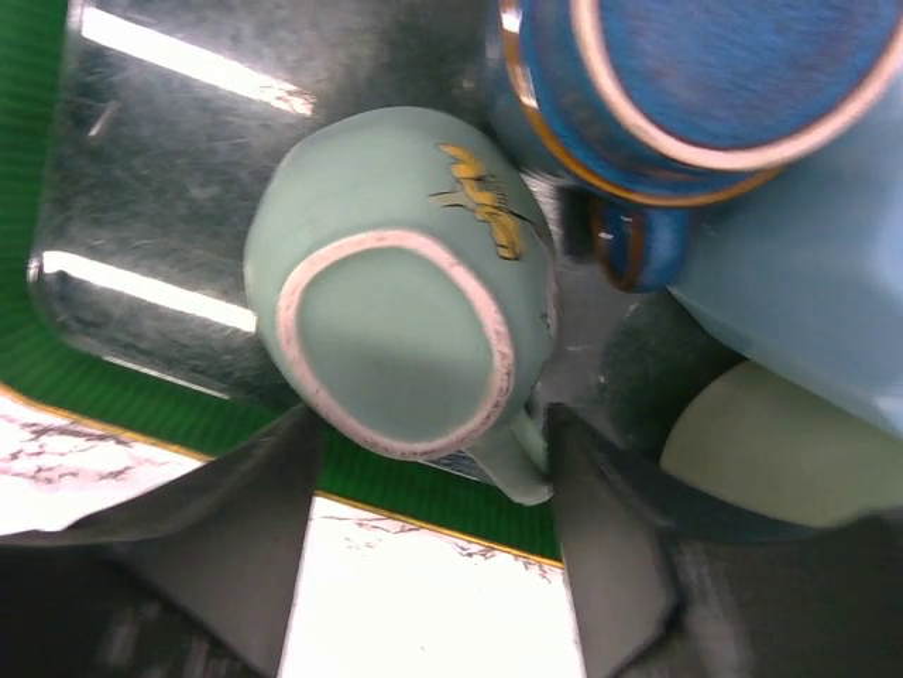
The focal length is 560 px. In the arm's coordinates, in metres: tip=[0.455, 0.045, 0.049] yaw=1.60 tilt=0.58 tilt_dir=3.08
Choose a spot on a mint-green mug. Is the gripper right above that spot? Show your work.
Mint-green mug: at (397, 302)
Where the gripper would land: (430, 375)
Offset right in the image ≈ -0.006 m
Offset up in the image ≈ 0.040 m
Image right, in the arm's axes = (cos(yaw), sin(yaw)) = (cos(1.60), sin(1.60)) = (-0.029, 1.000)
Image up, in the arm's axes = (-sin(yaw), cos(yaw)) = (-1.000, -0.029)
Move = offset right · image right + offset up · image up = -0.006 · (-0.029, 1.000) + 0.040 · (-1.000, -0.029) = (-0.040, -0.007) m
New position = tip + move = (0.455, 0.045) + (-0.040, -0.007) = (0.415, 0.038) m
Distance to move = √((-0.040)² + (-0.007)²) = 0.041 m
Lined up (within 0.02 m)? 0.041 ≥ 0.02, so no
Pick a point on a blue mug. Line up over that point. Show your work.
Blue mug: at (706, 72)
Where the gripper would land: (430, 375)
Offset right in the image ≈ 0.039 m
Offset up in the image ≈ 0.076 m
Image right, in the arm's axes = (cos(yaw), sin(yaw)) = (cos(1.60), sin(1.60)) = (-0.029, 1.000)
Image up, in the arm's axes = (-sin(yaw), cos(yaw)) = (-1.000, -0.029)
Move = offset right · image right + offset up · image up = 0.039 · (-0.029, 1.000) + 0.076 · (-1.000, -0.029) = (-0.077, 0.037) m
New position = tip + move = (0.455, 0.045) + (-0.077, 0.037) = (0.378, 0.082) m
Distance to move = √((-0.077)² + 0.037²) = 0.085 m
Already lined up (within 0.02 m)? 0.085 ≥ 0.02, so no
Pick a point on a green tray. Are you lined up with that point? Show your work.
Green tray: at (129, 373)
Where the gripper would land: (430, 375)
Offset right in the image ≈ -0.092 m
Offset up in the image ≈ 0.005 m
Image right, in the arm's axes = (cos(yaw), sin(yaw)) = (cos(1.60), sin(1.60)) = (-0.029, 1.000)
Image up, in the arm's axes = (-sin(yaw), cos(yaw)) = (-1.000, -0.029)
Move = offset right · image right + offset up · image up = -0.092 · (-0.029, 1.000) + 0.005 · (-1.000, -0.029) = (-0.002, -0.092) m
New position = tip + move = (0.455, 0.045) + (-0.002, -0.092) = (0.453, -0.047) m
Distance to move = √((-0.002)² + (-0.092)²) = 0.092 m
Lined up (within 0.02 m)? 0.092 ≥ 0.02, so no
